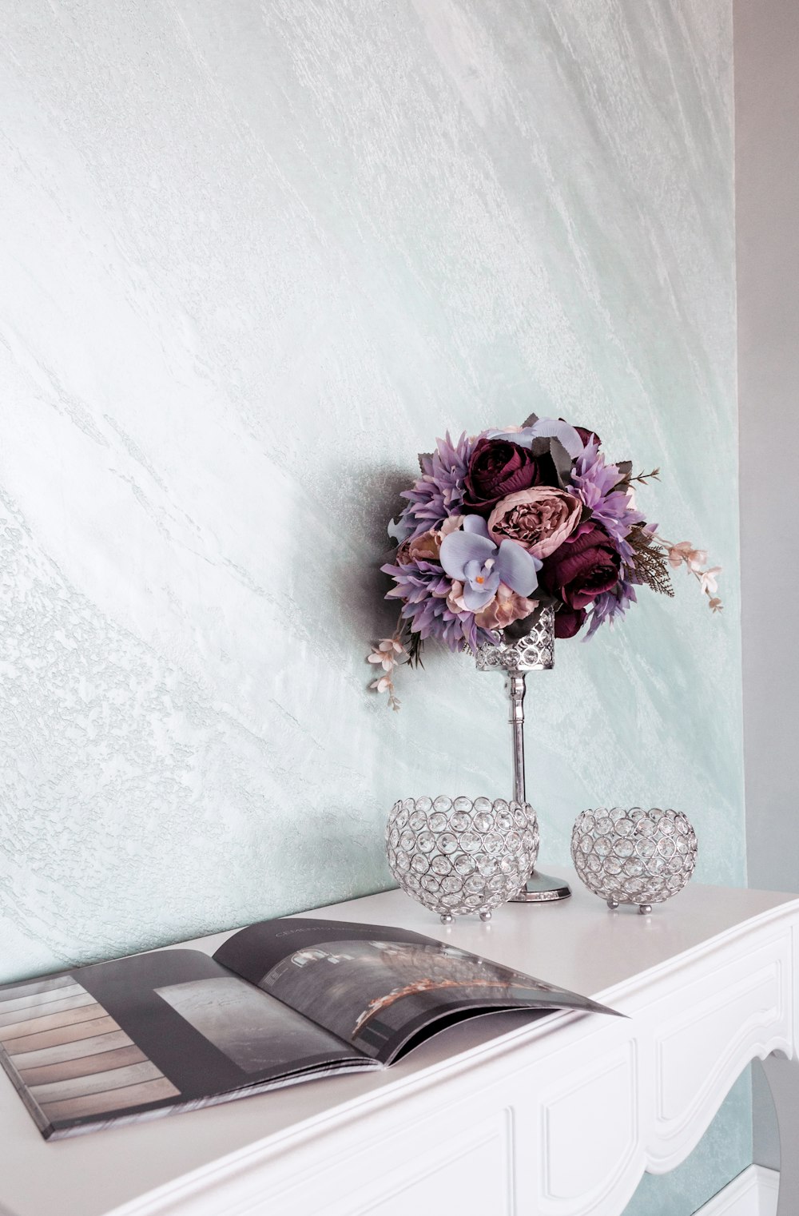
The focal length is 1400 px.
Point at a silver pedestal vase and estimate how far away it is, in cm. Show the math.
Location: (516, 681)
Edge pixels: (538, 903), (542, 608)
Span in pixels = √((542 − 538)² + (903 − 608)²) = 295 px
Real span ≈ 25.0 cm
Depth = focal length × real span ÷ span in pixels = 1400 × 25.0 ÷ 295 = 118.6 cm
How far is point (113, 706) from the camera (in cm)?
103.6
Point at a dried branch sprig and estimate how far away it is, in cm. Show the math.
Location: (391, 661)
Edge pixels: (388, 703), (400, 617)
Span in pixels = √((400 − 388)² + (703 − 617)²) = 87 px
Real span ≈ 7.5 cm
Depth = focal length × real span ÷ span in pixels = 1400 × 7.5 ÷ 87 = 120.7 cm
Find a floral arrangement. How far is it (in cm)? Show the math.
Location: (522, 544)
Edge pixels: (386, 573), (638, 512)
Span in pixels = √((638 − 386)² + (573 − 512)²) = 259 px
Real span ≈ 21.2 cm
Depth = focal length × real span ÷ span in pixels = 1400 × 21.2 ÷ 259 = 114.6 cm
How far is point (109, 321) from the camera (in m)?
1.046
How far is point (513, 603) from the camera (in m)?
1.136
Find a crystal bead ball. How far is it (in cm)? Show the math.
Location: (461, 852)
Edge pixels: (386, 850), (536, 854)
Span in pixels = √((536 − 386)² + (854 − 850)²) = 150 px
Real span ≈ 11.3 cm
Depth = focal length × real span ÷ span in pixels = 1400 × 11.3 ÷ 150 = 105.5 cm
